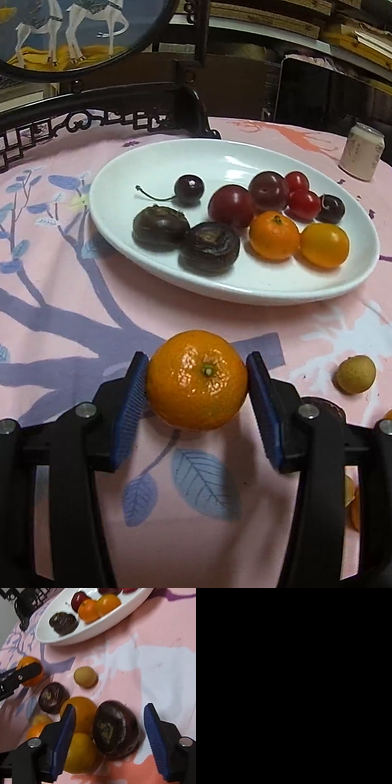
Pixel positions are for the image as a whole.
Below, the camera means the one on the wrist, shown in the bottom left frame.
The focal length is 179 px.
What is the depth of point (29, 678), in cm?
21.6
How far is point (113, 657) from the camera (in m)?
0.21
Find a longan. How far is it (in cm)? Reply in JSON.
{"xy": [86, 677], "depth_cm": 19.1}
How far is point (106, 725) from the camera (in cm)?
12.9
